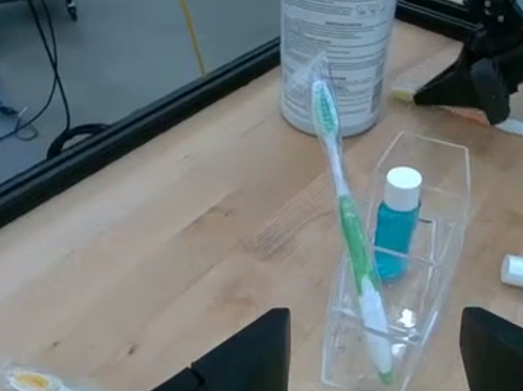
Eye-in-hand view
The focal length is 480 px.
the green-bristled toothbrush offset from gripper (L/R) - Left by 1.4 centimetres
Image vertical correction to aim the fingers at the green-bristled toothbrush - Up
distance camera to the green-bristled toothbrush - 25.6 centimetres
